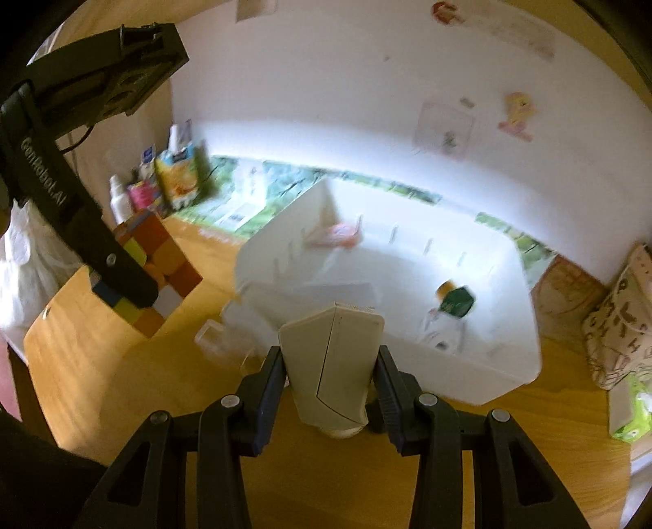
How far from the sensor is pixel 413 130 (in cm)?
28.0

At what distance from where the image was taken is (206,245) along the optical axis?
14.89 inches

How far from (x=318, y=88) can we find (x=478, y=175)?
0.26 m

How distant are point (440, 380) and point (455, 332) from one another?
0.08 meters

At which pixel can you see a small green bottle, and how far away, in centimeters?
(459, 301), 27.8 centimeters

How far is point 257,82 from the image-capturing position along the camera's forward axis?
0.30 m

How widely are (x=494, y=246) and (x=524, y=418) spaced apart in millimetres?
251

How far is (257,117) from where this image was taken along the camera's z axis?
13.65 inches

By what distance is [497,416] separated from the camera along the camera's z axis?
0.06 m

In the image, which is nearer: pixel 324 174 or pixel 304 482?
pixel 304 482

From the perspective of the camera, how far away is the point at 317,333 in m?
0.10

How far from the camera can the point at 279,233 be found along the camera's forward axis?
29.8 centimetres

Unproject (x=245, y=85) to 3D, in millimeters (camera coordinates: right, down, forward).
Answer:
(-147, -347, 308)

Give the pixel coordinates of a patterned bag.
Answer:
[620, 325]

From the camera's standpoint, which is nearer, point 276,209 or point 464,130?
point 464,130

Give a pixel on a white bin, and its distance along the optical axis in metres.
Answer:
[509, 358], 0.215 metres

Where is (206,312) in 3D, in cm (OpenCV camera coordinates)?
(-15.4, 3.1, 28.6)

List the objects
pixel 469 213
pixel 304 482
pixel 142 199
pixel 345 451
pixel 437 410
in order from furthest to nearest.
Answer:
pixel 142 199 > pixel 469 213 > pixel 345 451 > pixel 304 482 > pixel 437 410

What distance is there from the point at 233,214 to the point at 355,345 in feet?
1.41

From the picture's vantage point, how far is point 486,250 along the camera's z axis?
334 mm
